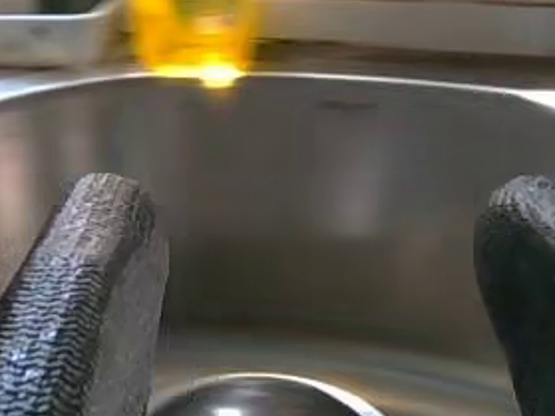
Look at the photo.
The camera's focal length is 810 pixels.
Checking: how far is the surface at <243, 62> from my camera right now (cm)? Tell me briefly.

47.5 centimeters from the camera.

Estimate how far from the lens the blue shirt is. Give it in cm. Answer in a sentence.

I can't tell, because I don't see any blue shirt.

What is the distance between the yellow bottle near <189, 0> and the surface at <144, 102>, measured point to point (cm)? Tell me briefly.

Estimated: 6.5 centimeters.

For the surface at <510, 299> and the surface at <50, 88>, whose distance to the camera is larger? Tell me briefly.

the surface at <50, 88>

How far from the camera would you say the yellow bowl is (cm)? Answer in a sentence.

The camera can't see the yellow bowl from here.

